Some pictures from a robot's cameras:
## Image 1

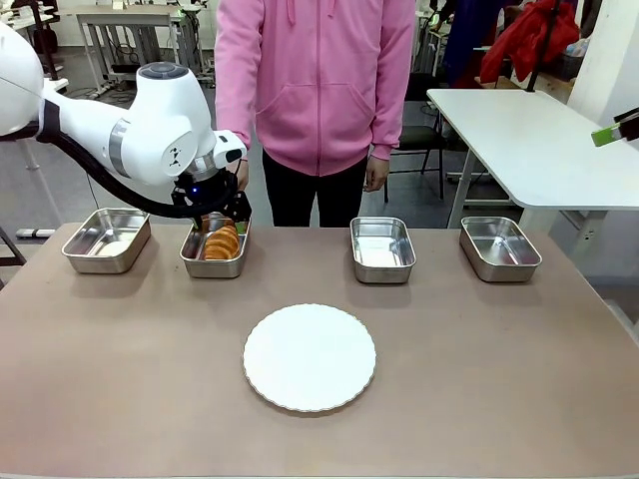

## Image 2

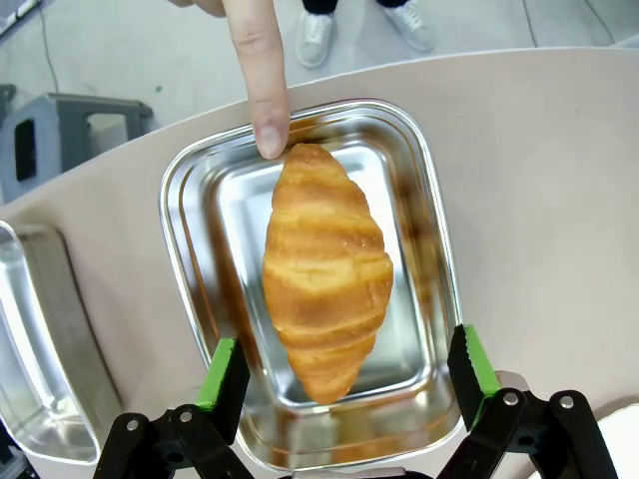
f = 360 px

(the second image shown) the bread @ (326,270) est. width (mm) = 66
